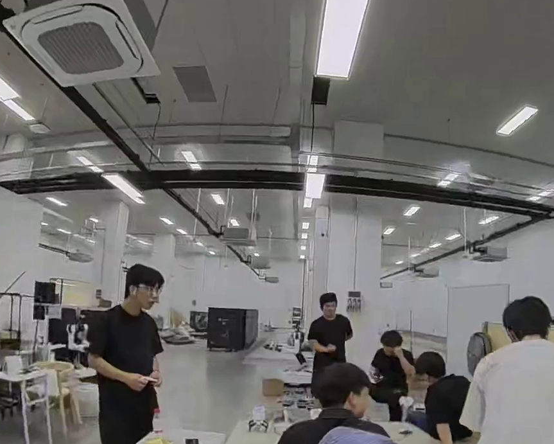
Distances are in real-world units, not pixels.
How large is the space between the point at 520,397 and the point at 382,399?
2.81 meters

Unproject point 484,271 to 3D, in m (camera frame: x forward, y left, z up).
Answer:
(7.838, -5.011, -1.068)

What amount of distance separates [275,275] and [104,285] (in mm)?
3648

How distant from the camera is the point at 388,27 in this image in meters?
4.54

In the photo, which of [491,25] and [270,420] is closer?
[270,420]

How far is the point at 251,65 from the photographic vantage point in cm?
573.4

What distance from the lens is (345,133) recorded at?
7134mm

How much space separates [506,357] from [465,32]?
4861mm

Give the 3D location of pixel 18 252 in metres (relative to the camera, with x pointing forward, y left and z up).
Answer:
(5.277, 4.376, -0.291)

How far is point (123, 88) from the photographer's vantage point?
20.968 ft

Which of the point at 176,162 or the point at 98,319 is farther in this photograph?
the point at 176,162

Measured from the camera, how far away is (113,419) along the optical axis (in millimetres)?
1773

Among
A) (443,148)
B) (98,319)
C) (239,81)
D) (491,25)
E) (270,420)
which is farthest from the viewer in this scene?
(443,148)

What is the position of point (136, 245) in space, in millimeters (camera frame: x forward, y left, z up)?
(7978, 3189, -424)

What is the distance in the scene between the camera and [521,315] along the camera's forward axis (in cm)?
114.7

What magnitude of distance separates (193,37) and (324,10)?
3.62 meters

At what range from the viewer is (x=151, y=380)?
74.66 inches

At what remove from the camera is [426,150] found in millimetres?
7416

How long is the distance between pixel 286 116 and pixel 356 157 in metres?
1.57

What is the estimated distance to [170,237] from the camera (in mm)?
7968

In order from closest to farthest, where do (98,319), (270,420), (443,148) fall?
(98,319) < (270,420) < (443,148)

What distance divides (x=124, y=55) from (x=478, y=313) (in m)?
3.95
